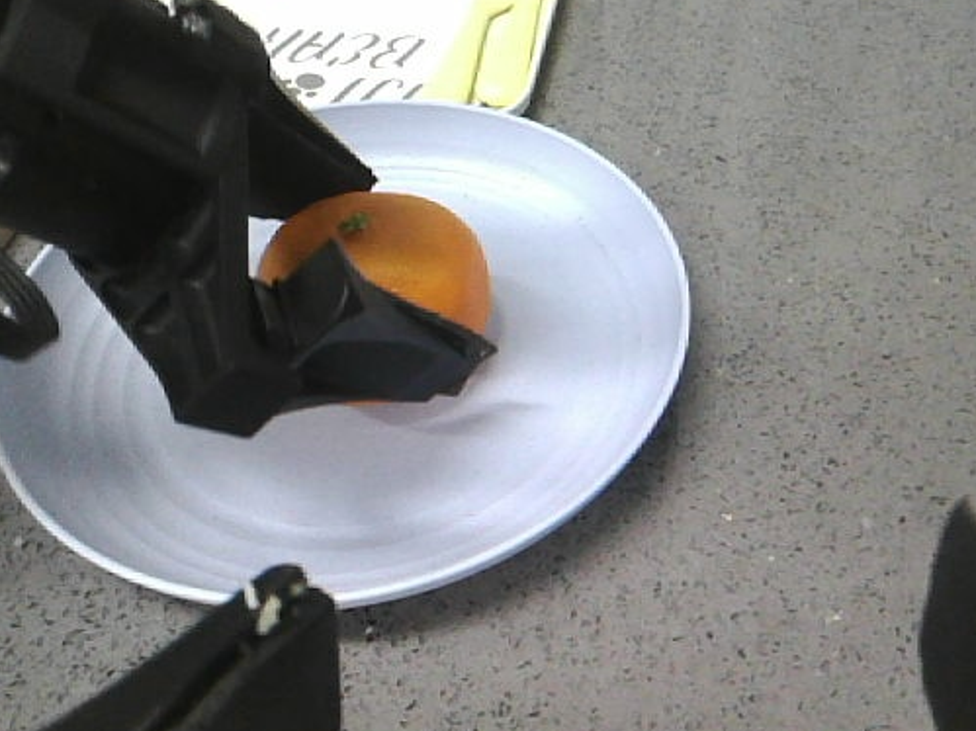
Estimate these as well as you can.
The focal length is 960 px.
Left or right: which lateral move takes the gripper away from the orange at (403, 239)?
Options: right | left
right
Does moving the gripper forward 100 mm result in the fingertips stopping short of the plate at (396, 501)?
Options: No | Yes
Yes
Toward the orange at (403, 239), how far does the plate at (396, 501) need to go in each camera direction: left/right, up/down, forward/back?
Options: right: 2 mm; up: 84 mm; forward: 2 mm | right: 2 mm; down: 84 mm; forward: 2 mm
right: 2 mm; up: 84 mm; forward: 2 mm
